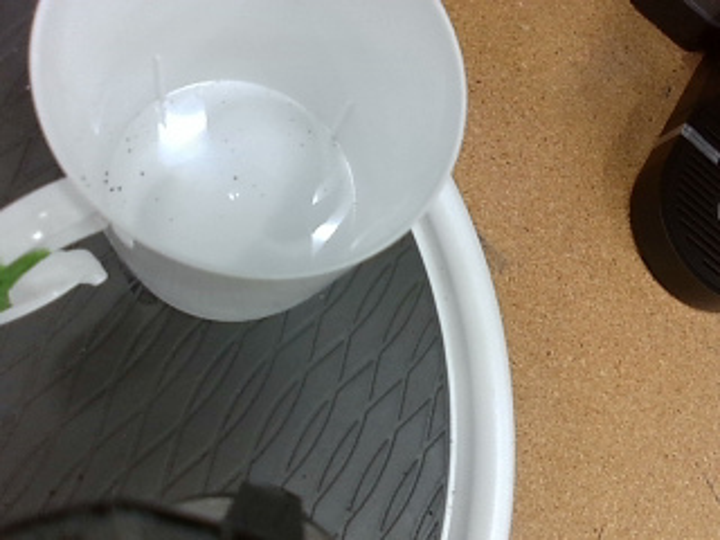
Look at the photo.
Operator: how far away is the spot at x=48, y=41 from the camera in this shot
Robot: 11.1 cm
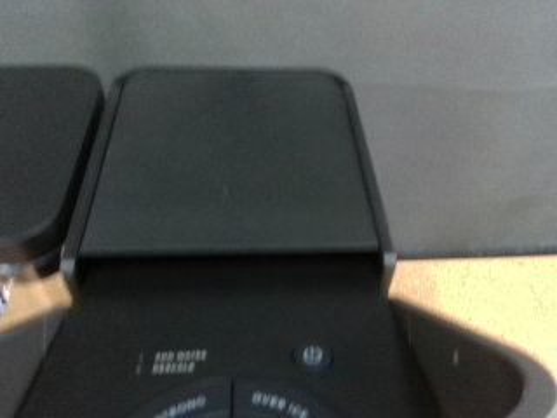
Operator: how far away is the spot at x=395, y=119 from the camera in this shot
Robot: 49.0 cm
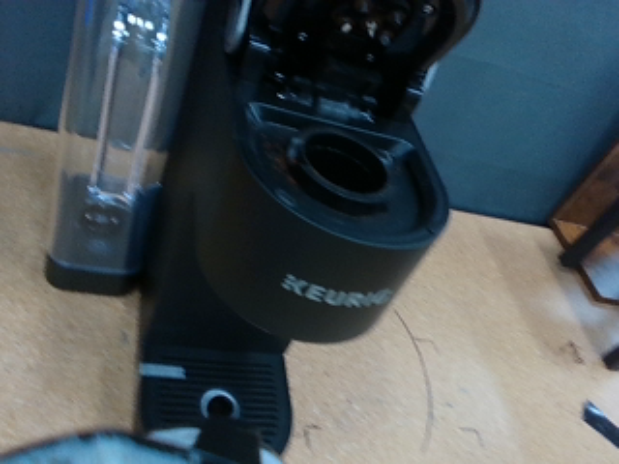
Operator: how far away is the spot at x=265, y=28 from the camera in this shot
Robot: 30.6 cm
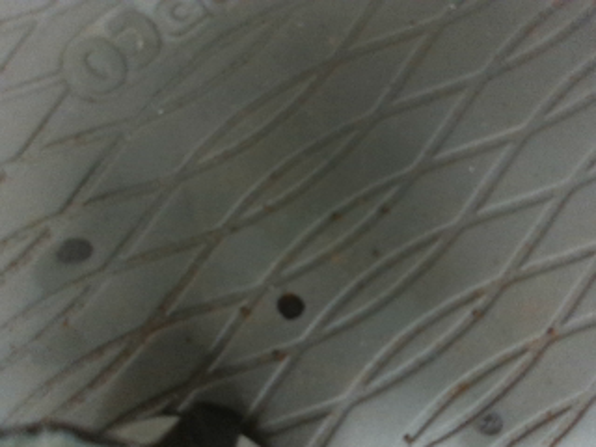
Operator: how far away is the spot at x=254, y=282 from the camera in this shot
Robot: 8.1 cm
